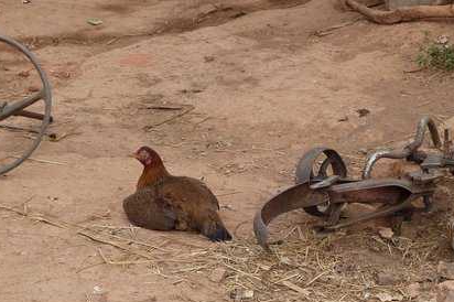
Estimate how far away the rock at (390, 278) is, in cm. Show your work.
Opposite edges: (374, 278), (401, 277)
Real size ≈ 12.9 cm
Size in pixels = √((401 - 374)² + (278 - 277)²) = 27 px
Focal length ≈ 840 px
Depth = focal length × real size / size in pixels = 840 × 12.9 / 27 = 401.3 cm
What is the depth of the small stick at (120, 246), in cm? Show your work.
Opposite edges: (77, 232), (155, 259)
Real size ≈ 42.1 cm
Size in pixels = √((155 - 77)² + (259 - 232)²) = 83 px
Depth = focal length × real size / size in pixels = 840 × 42.1 / 83 = 426.1 cm
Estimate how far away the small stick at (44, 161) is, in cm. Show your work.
Opposite edges: (27, 159), (66, 164)
Real size ≈ 25.1 cm
Size in pixels = √((66 - 27)² + (164 - 159)²) = 39 px
Depth = focal length × real size / size in pixels = 840 × 25.1 / 39 = 540.6 cm
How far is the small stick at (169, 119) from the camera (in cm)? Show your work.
Opposite edges: (144, 130), (194, 106)
Real size ≈ 42.0 cm
Size in pixels = √((194 - 144)² + (130 - 106)²) = 55 px
Depth = focal length × real size / size in pixels = 840 × 42.0 / 55 = 641.5 cm
